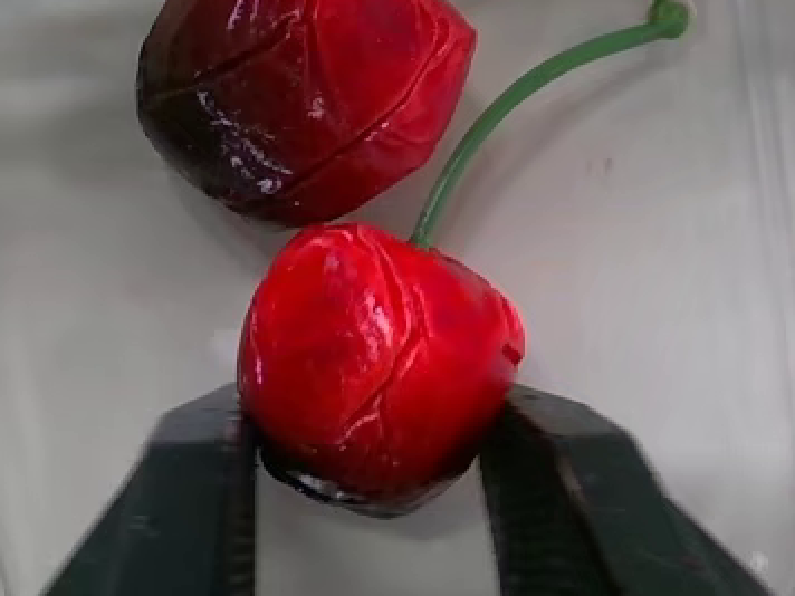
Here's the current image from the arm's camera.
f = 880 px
- How far off is the darker cherry located at (300,56) from whoever took this picture?
A: 8.4 centimetres
B: 13.1 centimetres
C: 5.4 centimetres
- A
- the depth at the green stem?
A: 10.3 centimetres
B: 5.1 centimetres
- A
- To pick up the brighter cherry located at (382,356), how wide is it across?
A: 4.4 centimetres
B: 2.7 centimetres
- B
